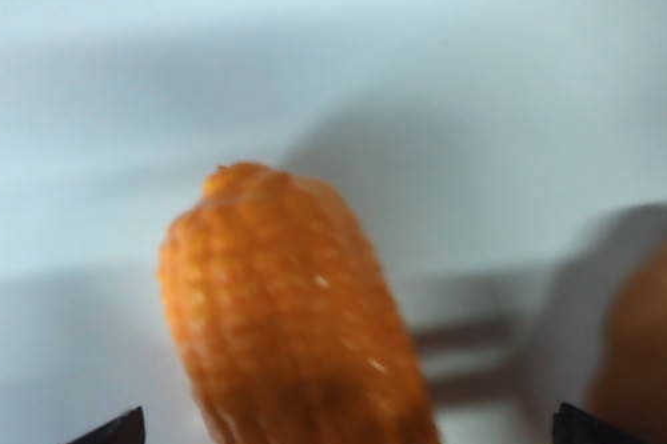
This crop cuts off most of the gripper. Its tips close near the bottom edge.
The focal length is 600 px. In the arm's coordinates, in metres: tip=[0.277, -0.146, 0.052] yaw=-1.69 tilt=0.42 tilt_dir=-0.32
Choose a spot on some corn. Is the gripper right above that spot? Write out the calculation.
Corn: pixel (316, 411)
Where the gripper would land: (351, 427)
Offset right in the picture ~ -0.008 m
Offset up in the picture ~ 0.006 m
Picture right, in the arm's axes = (cos(yaw), sin(yaw)) = (cos(-1.69), sin(-1.69)) = (-0.119, -0.993)
Picture up, in the arm's axes = (-sin(yaw), cos(yaw)) = (0.993, -0.119)
Move = offset right * picture right + offset up * picture up = -0.008 * (-0.119, -0.993) + 0.006 * (0.993, -0.119) = (0.007, 0.007) m
New position = tip + move = (0.277, -0.146) + (0.007, 0.007) = (0.284, -0.139) m
Length of the move = sqrt(0.007**2 + 0.007**2) = 0.010 m
Lined up (within 0.02 m)? 0.010 < 0.02, so yes
